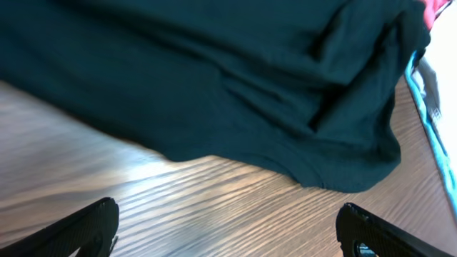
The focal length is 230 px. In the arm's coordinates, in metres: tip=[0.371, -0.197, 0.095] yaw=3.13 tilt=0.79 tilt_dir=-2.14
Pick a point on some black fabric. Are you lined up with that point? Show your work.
Black fabric: at (251, 81)
Where the gripper would land, going straight down: (168, 193)
Error right in the picture ≈ 0.074 m
Error up in the picture ≈ 0.104 m
Picture right, in the arm's axes = (cos(yaw), sin(yaw)) = (cos(3.13), sin(3.13)) = (-1.000, 0.012)
Picture up, in the arm's axes = (-sin(yaw), cos(yaw)) = (-0.012, -1.000)
Move = error right × picture right + error up × picture up = 0.074 × (-1.000, 0.012) + 0.104 × (-0.012, -1.000) = (-0.075, -0.103) m
New position = tip + move = (0.371, -0.197) + (-0.075, -0.103) = (0.296, -0.300) m
Distance to move = √((-0.075)² + (-0.103)²) = 0.127 m
Lined up (within 0.02 m)? 0.127 ≥ 0.02, so no
